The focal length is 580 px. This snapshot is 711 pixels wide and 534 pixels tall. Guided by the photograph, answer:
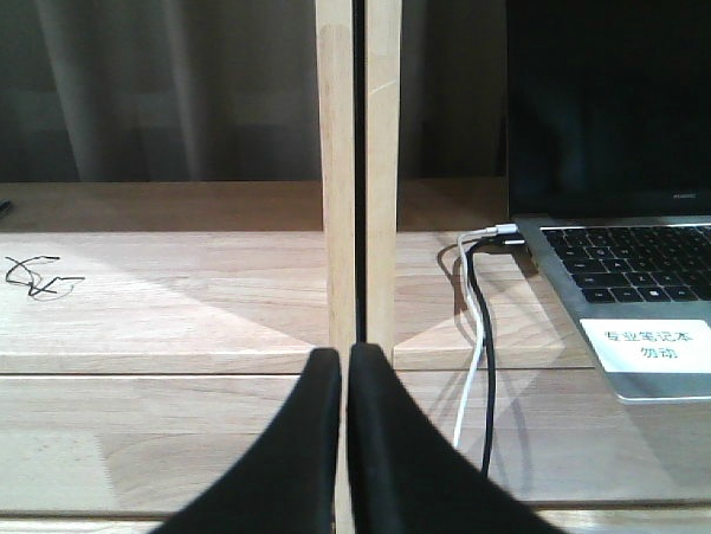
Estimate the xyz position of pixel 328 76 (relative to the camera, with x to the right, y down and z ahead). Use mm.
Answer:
(-14, -97, 293)

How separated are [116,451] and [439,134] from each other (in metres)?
0.483

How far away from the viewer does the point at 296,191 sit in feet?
2.028

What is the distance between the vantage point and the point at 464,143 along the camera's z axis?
70.5 cm

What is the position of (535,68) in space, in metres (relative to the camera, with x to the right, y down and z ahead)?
(0.157, -0.174, 0.511)

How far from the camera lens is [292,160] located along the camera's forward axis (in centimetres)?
73.5

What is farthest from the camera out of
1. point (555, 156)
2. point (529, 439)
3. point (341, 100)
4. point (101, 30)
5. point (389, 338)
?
point (101, 30)

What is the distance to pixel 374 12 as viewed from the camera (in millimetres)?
282

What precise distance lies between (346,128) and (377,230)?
0.065 meters

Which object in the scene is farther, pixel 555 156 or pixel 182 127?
pixel 182 127

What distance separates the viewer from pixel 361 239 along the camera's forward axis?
351mm

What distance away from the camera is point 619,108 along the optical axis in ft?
1.692

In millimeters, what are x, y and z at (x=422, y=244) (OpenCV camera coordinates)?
(59, -20, 514)

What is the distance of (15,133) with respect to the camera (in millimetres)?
718

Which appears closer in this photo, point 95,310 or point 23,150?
point 95,310

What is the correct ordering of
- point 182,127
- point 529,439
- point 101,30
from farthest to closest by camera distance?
point 182,127, point 101,30, point 529,439

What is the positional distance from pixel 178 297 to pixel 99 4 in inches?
15.81

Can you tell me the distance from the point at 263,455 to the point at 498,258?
43.3 cm

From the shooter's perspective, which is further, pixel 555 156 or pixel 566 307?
pixel 555 156

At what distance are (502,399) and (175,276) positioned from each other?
0.868 ft

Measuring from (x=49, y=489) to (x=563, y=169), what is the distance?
495 millimetres

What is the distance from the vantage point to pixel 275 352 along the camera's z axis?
38.3 cm

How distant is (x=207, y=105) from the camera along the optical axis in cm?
69.9
